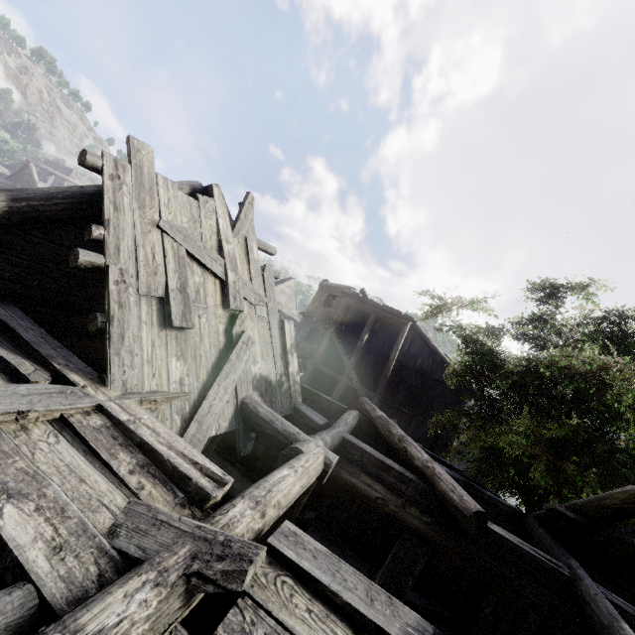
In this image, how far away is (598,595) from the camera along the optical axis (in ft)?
15.6

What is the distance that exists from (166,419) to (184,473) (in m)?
1.54

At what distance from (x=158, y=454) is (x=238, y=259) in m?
4.13

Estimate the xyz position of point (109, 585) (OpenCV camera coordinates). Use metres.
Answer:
(-1.10, 1.41, 1.67)

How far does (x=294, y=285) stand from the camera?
97.8ft

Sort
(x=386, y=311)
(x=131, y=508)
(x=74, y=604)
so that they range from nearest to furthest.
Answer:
1. (x=74, y=604)
2. (x=131, y=508)
3. (x=386, y=311)

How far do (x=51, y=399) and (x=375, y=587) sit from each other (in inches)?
128

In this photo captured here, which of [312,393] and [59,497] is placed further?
[312,393]

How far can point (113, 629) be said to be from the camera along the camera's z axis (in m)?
1.40

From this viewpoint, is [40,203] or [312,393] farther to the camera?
[312,393]

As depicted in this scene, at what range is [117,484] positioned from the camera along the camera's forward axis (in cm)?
253

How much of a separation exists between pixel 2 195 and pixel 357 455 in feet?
21.7

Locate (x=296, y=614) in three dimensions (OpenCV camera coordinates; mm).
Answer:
(-139, 1938, 2070)

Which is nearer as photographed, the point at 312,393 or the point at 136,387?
the point at 136,387

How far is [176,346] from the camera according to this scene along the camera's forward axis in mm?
4500

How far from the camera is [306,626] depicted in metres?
2.03

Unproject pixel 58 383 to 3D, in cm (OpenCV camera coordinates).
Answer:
(-279, 71, 341)

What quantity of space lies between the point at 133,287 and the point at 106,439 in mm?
1985

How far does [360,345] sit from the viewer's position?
21078 mm

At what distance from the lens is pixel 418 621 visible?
2.42 meters

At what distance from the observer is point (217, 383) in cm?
484

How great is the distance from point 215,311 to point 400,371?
18848 millimetres

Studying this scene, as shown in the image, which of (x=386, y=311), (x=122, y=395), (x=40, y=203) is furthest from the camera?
(x=386, y=311)
